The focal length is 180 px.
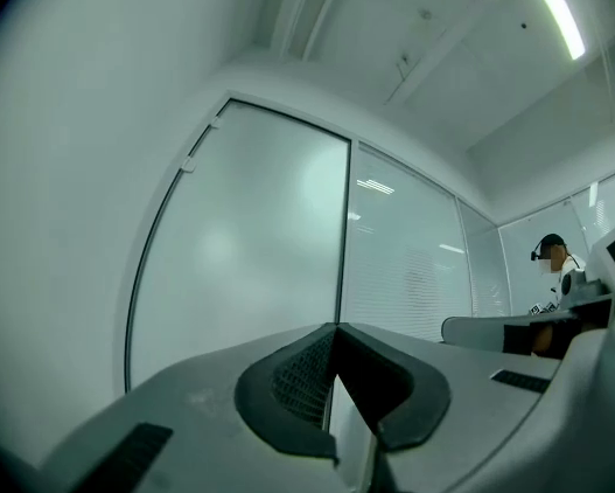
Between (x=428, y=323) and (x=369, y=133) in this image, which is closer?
(x=428, y=323)

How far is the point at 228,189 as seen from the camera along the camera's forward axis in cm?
79.6

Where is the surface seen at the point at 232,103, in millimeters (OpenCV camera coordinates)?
(-513, -913, 920)

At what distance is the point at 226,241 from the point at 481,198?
289.7cm

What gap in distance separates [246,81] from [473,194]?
266.9 centimetres

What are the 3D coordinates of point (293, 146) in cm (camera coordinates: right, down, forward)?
(-9.4, -59.0, 96.1)

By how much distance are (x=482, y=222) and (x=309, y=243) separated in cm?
216.1

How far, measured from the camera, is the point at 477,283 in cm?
117.1

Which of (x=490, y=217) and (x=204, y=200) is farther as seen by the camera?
(x=490, y=217)

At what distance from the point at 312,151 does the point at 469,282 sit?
1648 mm

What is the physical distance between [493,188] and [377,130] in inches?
86.77

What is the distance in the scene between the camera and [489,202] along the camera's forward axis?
5.754ft

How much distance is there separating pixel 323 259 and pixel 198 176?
2.402ft

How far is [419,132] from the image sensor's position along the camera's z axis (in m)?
1.513

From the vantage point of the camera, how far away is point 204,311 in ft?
2.148

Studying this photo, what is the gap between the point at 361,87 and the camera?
141.6 cm

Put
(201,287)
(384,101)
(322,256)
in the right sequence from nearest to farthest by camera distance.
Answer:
(201,287), (322,256), (384,101)

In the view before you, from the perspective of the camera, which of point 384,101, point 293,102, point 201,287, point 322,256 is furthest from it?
point 384,101

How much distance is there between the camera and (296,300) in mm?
768

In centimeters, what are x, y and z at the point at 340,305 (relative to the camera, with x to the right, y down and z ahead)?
(15.0, 28.0, 80.1)

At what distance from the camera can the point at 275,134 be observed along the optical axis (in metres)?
0.946

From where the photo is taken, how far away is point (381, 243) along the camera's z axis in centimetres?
96.4

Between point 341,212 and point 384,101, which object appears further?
point 384,101
